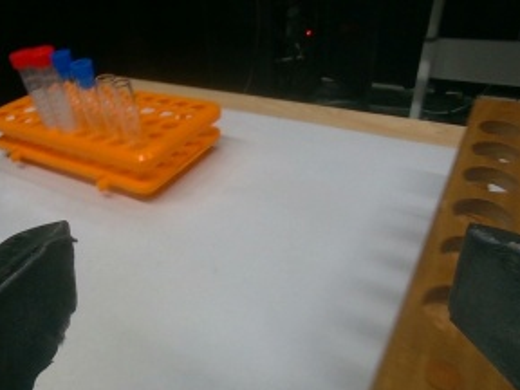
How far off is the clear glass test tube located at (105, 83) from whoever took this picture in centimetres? 30.9 centimetres.
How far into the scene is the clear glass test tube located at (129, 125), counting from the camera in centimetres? 32.0 centimetres.
